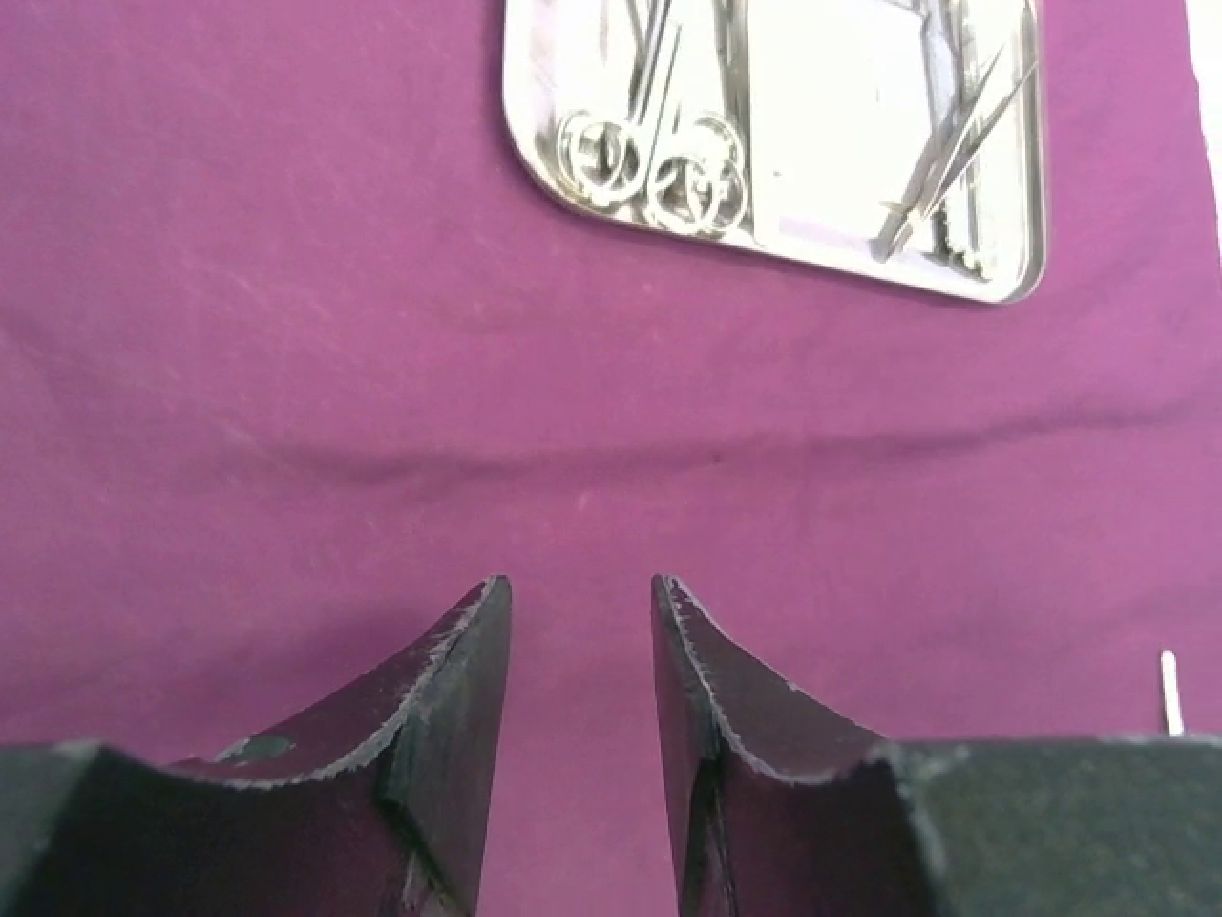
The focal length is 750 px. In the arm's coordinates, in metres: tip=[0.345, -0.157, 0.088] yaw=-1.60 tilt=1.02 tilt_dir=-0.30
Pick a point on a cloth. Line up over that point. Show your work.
Cloth: pixel (329, 377)
Where the gripper would land: (489, 577)
Gap right in the image ≈ -0.046 m
Gap up in the image ≈ 0.054 m
Image right, in the arm's axes = (cos(yaw), sin(yaw)) = (cos(-1.60), sin(-1.60)) = (-0.029, -1.000)
Image up, in the arm's axes = (-sin(yaw), cos(yaw)) = (1.000, -0.029)
Move = gap right × image right + gap up × image up = -0.046 × (-0.029, -1.000) + 0.054 × (1.000, -0.029) = (0.055, 0.044) m
New position = tip + move = (0.345, -0.157) + (0.055, 0.044) = (0.400, -0.113) m
Distance to move = √(0.055² + 0.044²) = 0.070 m
Lined up already (within 0.02 m)? 0.070 ≥ 0.02, so no
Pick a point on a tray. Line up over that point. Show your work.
Tray: pixel (821, 106)
Where the gripper would land: (489, 577)
Gap right in the image ≈ 0.125 m
Gap up in the image ≈ 0.179 m
Image right, in the arm's axes = (cos(yaw), sin(yaw)) = (cos(-1.60), sin(-1.60)) = (-0.029, -1.000)
Image up, in the arm's axes = (-sin(yaw), cos(yaw)) = (1.000, -0.029)
Move = gap right × image right + gap up × image up = 0.125 × (-0.029, -1.000) + 0.179 × (1.000, -0.029) = (0.175, -0.130) m
New position = tip + move = (0.345, -0.157) + (0.175, -0.130) = (0.520, -0.287) m
Distance to move = √(0.175² + (-0.130)²) = 0.218 m
Lined up already (within 0.02 m)? 0.218 ≥ 0.02, so no
